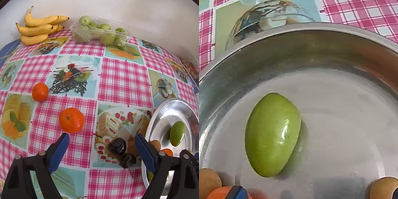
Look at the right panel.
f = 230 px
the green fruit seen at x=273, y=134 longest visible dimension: 5.4 cm
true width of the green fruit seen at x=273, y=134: 3.7 cm
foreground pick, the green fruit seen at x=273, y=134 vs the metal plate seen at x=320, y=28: the green fruit
